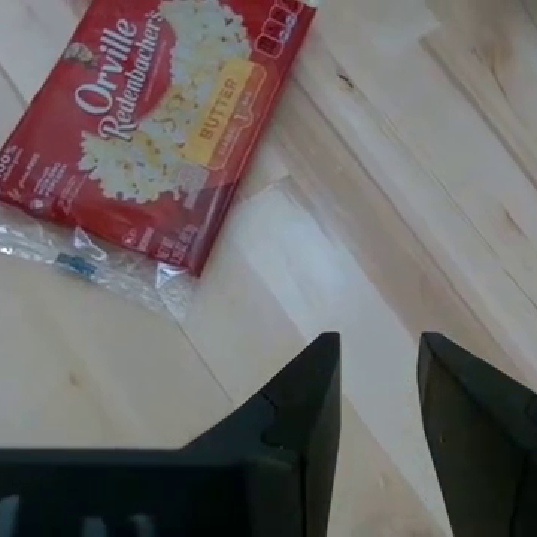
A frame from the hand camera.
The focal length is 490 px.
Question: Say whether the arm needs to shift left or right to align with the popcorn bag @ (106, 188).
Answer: Left for the popcorn bag @ (106, 188).

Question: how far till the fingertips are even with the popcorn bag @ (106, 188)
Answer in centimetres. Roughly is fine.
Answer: Looks like 12 cm.

